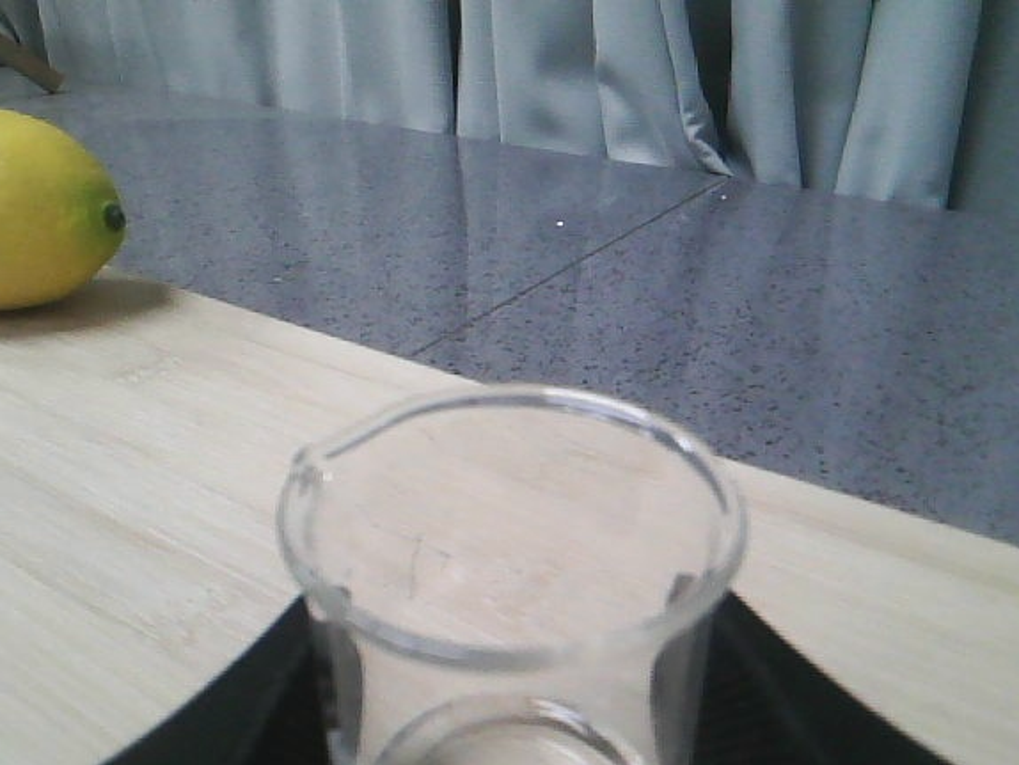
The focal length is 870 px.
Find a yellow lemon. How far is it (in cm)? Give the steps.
Pixel: (32, 205)
Endpoints: (33, 118), (33, 304)
Size in the image = 304 - 118 = 186 px
Physical size ≈ 5.6 cm
Distance = focal length × physical size / size in the image = 870 × 5.6 / 186 = 26.2 cm
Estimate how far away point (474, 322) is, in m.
0.33
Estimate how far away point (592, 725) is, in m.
0.10
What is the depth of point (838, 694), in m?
0.09
